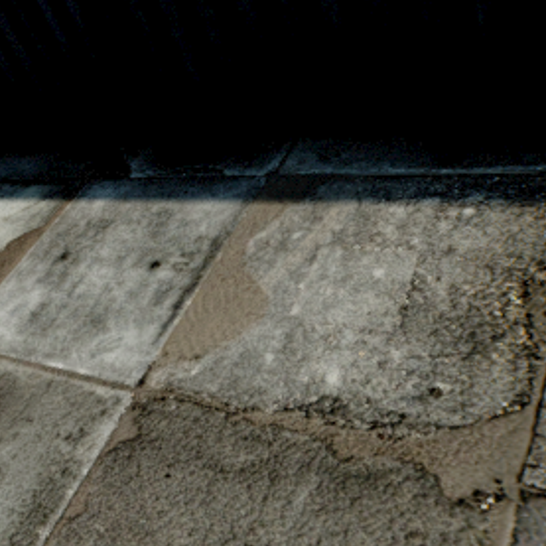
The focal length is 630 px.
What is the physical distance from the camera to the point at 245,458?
10.0 feet

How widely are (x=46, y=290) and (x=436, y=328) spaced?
279 cm

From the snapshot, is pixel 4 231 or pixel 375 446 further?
pixel 4 231

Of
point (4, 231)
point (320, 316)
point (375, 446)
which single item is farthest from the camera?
point (4, 231)

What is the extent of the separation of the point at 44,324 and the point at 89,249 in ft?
2.58

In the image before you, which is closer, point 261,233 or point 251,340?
point 251,340

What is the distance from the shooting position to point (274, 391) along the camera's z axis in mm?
3317

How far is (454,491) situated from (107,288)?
8.65 feet

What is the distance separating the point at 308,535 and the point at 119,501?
38.4 inches

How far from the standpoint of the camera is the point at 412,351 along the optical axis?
3283 millimetres

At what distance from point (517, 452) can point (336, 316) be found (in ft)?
3.77

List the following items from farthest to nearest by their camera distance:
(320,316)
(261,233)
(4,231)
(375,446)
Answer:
(4,231) → (261,233) → (320,316) → (375,446)

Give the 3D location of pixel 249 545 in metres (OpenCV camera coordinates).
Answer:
(-0.12, 1.20, 2.73)

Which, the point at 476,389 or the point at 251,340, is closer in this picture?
the point at 476,389

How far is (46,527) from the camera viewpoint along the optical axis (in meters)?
3.04

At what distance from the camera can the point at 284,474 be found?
295 cm

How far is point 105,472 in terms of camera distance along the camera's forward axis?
3.20m

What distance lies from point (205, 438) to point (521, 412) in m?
1.43

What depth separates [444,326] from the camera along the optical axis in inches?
132

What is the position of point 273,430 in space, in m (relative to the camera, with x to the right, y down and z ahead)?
(-0.02, 0.79, 3.14)

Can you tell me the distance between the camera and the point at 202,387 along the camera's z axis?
3.46 m

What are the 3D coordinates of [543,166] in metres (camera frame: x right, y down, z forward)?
(1.50, -0.60, 4.03)

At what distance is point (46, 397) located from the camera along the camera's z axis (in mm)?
3728
